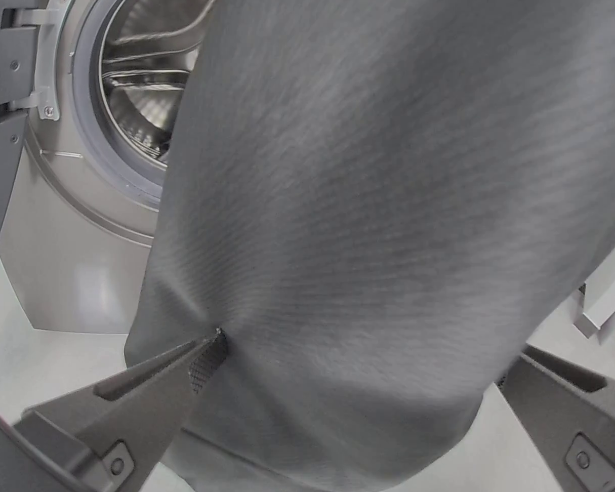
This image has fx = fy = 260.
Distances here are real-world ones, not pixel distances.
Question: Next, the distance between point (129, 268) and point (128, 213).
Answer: About 0.090 metres.

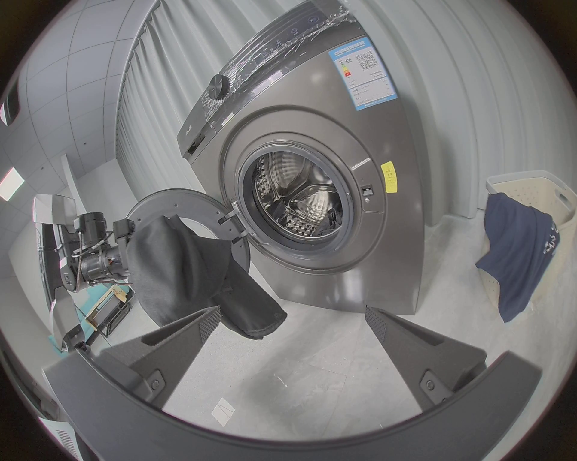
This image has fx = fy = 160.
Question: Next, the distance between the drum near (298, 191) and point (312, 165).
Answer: About 0.153 metres.

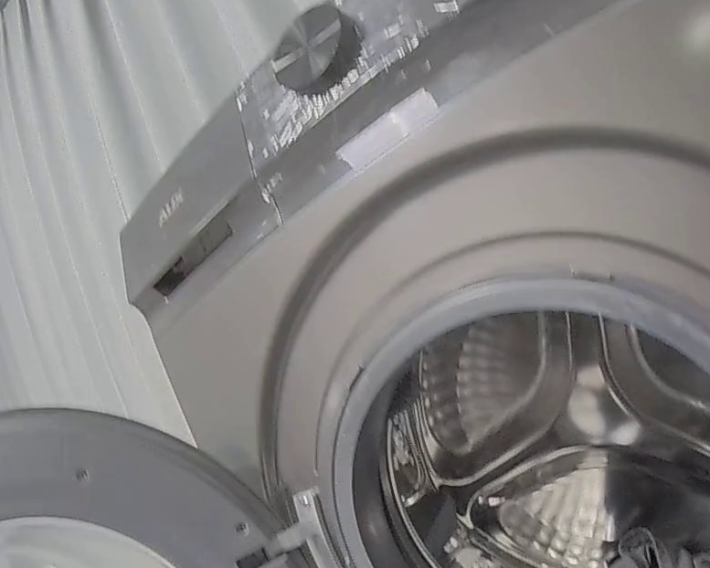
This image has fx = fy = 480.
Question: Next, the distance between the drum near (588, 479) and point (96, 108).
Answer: About 1.609 metres.

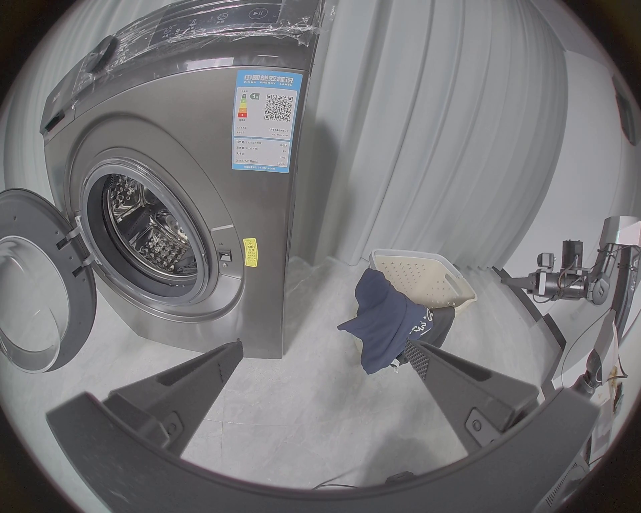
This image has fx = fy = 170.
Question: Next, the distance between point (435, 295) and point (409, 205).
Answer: About 0.450 metres.

